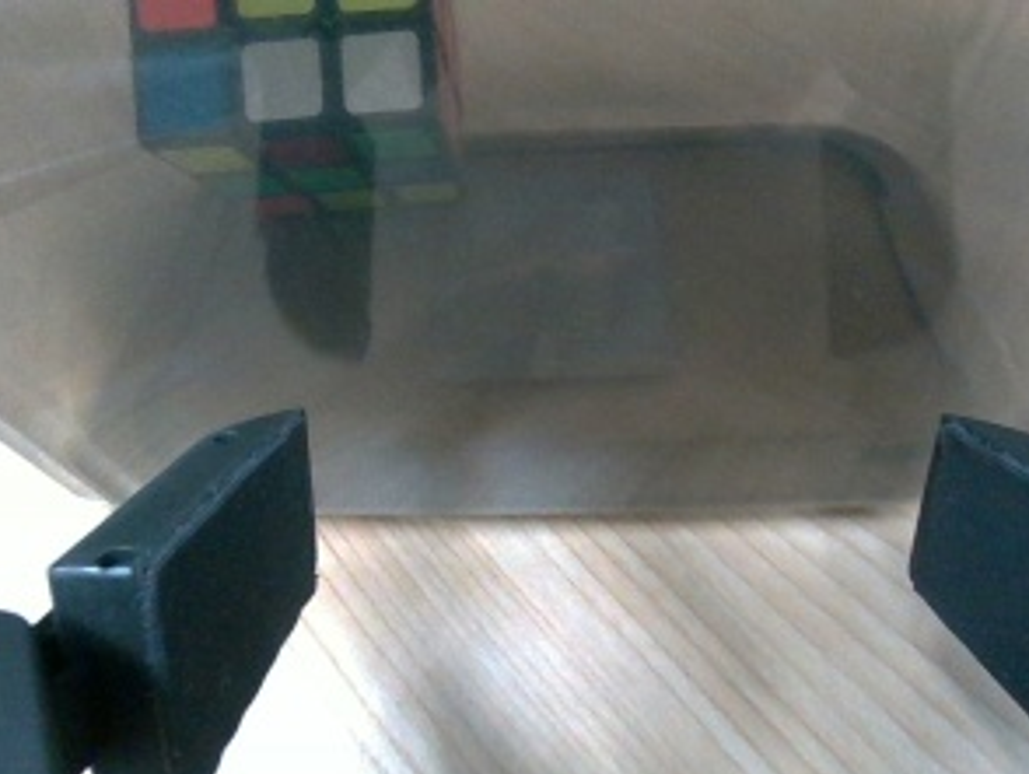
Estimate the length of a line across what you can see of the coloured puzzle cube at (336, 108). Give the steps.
Physical size ≈ 3.1 cm
Edges: (138, 108), (460, 108)
Size in the image = 460 − 138 = 322 px
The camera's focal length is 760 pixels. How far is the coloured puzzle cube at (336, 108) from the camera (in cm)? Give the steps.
Depth = focal length × physical size ÷ size in the image = 760 × 3.1 ÷ 322 = 7.3 cm
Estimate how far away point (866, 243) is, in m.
0.09
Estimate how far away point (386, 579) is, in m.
0.14
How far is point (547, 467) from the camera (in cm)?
12.7
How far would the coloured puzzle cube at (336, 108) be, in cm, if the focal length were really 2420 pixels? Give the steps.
Depth = focal length × physical size ÷ size in the image = 2420 × 3.1 ÷ 322 = 23.3 cm
